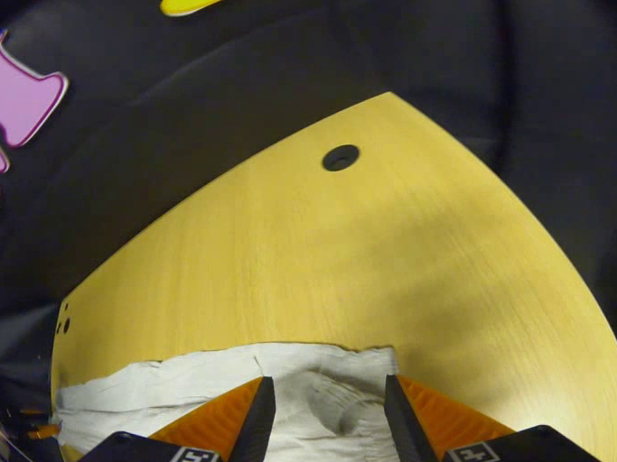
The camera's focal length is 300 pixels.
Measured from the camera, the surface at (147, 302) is 362 mm away.
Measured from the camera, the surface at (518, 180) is 442 mm away.
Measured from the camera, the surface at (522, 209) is 210 mm away.
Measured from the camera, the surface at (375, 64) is 367 mm away.
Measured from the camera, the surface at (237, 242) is 346 mm away.
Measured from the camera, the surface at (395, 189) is 290 mm away.
